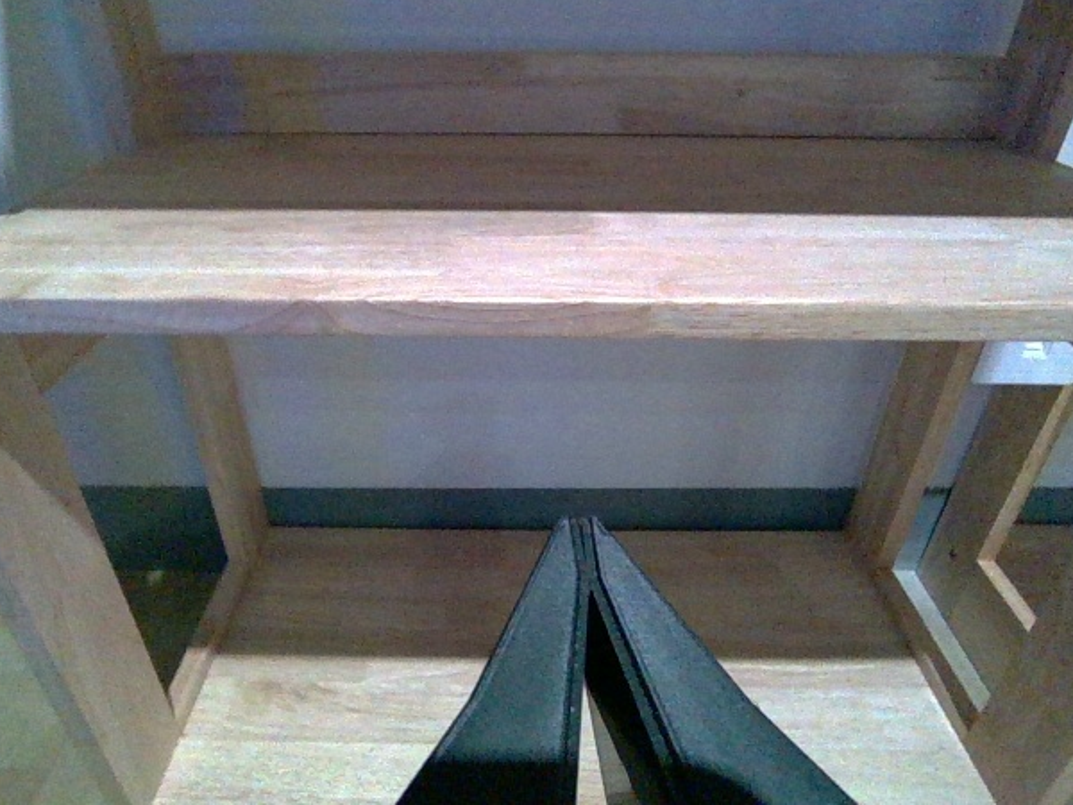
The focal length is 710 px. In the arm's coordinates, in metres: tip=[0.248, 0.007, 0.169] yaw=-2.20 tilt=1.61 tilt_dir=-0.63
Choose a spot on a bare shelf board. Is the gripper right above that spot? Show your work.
Bare shelf board: at (469, 237)
Where the gripper would land: (562, 796)
Offset right in the picture ≈ -0.032 m
Offset up in the picture ≈ 0.273 m
Picture right, in the arm's axes = (cos(yaw), sin(yaw)) = (cos(-2.20), sin(-2.20)) = (-0.589, -0.808)
Picture up, in the arm's axes = (-sin(yaw), cos(yaw)) = (0.808, -0.589)
Move = offset right × picture right + offset up × picture up = -0.032 × (-0.589, -0.808) + 0.273 × (0.808, -0.589) = (0.239, -0.135) m
Goal = tip + move = (0.248, 0.007) + (0.239, -0.135) = (0.487, -0.128) m
Distance to move = √(0.239² + (-0.135)²) = 0.274 m
Lined up (within 0.02 m)? 0.274 ≥ 0.02, so no
